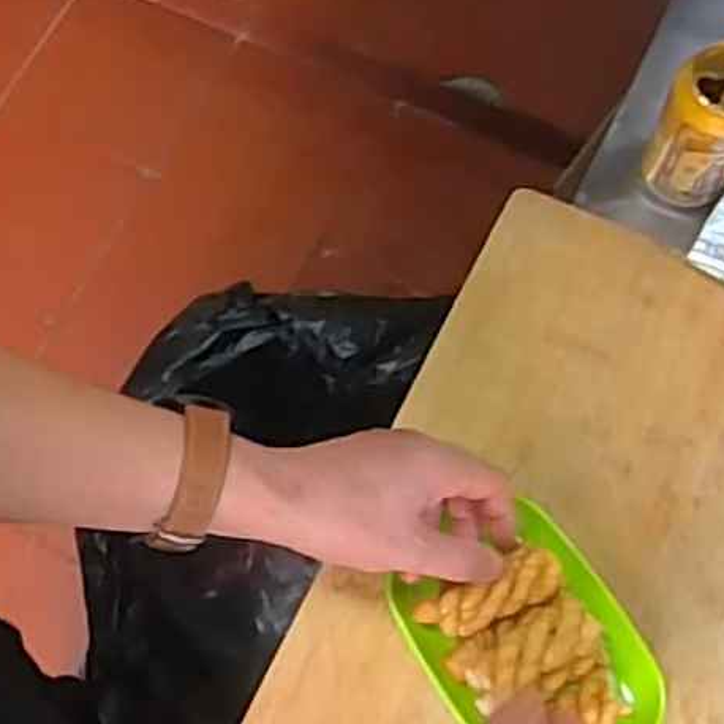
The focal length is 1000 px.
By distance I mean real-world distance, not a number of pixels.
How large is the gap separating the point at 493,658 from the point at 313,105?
1.321m

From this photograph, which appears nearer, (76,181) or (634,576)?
(634,576)

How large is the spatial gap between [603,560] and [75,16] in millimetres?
1468

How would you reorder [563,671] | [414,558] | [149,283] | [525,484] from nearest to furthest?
1. [414,558]
2. [563,671]
3. [525,484]
4. [149,283]

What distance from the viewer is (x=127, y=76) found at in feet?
5.555

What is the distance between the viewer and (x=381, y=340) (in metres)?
1.018

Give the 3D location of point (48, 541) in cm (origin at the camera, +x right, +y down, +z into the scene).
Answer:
(-45.7, 26.1, 143.9)

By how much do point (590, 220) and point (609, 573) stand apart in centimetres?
24.8

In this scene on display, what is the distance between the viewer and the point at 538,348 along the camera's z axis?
67.4 cm

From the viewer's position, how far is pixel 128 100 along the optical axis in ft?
5.489

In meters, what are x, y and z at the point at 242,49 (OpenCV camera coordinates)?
(-0.204, -0.534, 1.743)

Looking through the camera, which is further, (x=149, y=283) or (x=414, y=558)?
(x=149, y=283)

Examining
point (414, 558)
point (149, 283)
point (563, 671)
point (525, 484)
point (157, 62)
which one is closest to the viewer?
point (414, 558)

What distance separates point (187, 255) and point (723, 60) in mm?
1040

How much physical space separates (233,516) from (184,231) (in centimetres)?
115.4

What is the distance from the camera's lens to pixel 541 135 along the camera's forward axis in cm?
156.7

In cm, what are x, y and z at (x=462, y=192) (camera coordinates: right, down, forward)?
(15.7, -26.4, 157.2)

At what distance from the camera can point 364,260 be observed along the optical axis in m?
1.555

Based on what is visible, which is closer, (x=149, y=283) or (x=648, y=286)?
(x=648, y=286)

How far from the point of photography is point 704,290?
27.01 inches

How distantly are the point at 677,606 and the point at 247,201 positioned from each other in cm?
114.2

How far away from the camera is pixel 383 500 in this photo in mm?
499

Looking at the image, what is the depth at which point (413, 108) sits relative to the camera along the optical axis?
1665 mm
